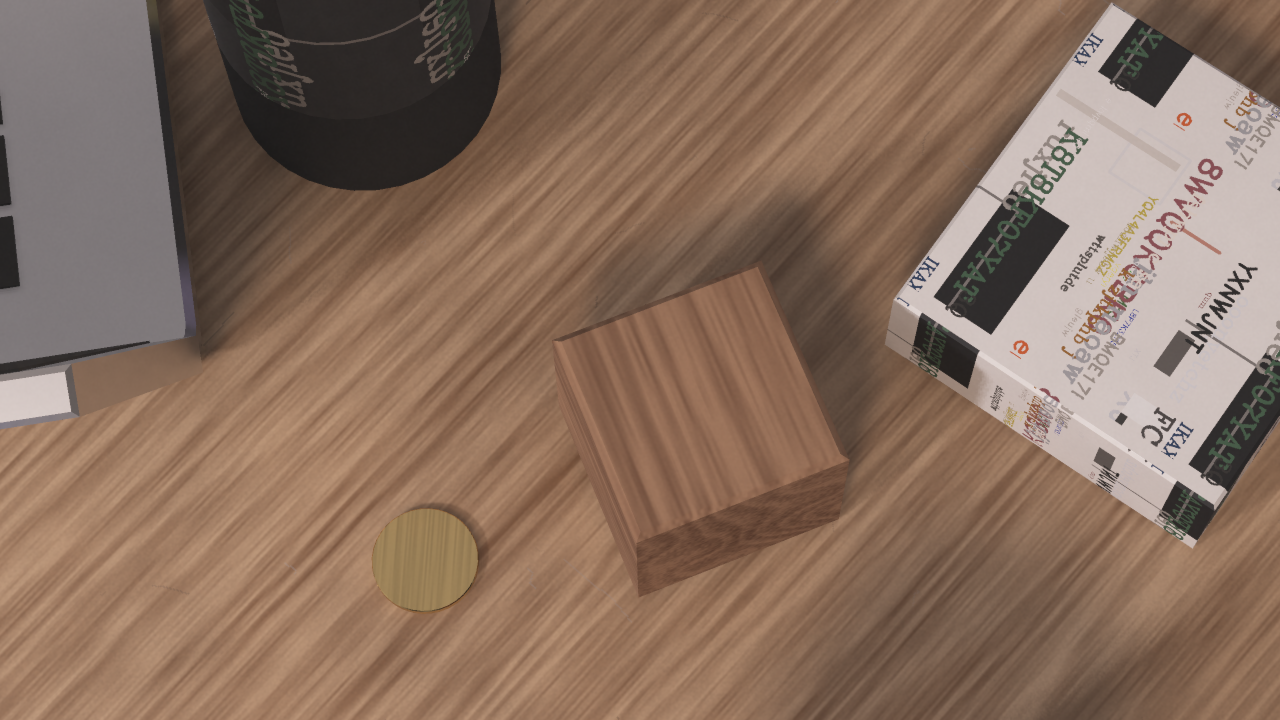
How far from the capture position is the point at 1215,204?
66.4 cm

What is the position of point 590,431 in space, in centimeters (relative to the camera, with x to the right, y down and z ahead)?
(-1.0, 1.4, 63.5)

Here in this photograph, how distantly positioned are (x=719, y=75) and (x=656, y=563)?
12.1 centimetres

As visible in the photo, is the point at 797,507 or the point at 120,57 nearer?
the point at 797,507

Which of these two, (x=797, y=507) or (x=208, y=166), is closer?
(x=797, y=507)

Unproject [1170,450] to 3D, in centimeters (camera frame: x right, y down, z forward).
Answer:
(10.8, 1.8, 64.7)

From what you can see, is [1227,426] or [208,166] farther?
[208,166]

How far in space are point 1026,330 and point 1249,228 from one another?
52 mm

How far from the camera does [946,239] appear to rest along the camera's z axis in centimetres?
66.2

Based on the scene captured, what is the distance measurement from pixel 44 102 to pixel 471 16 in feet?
0.343

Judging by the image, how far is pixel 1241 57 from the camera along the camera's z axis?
708mm

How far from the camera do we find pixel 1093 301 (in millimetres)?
658

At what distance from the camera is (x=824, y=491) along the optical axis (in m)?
0.647

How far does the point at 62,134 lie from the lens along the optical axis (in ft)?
2.268

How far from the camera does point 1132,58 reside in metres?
0.675

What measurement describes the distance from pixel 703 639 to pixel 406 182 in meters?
0.121

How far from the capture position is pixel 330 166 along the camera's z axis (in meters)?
0.688

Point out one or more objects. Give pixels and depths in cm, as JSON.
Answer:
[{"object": "box", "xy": [1120, 277], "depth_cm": 65.9}, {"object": "coin", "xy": [425, 561], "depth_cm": 67.0}]
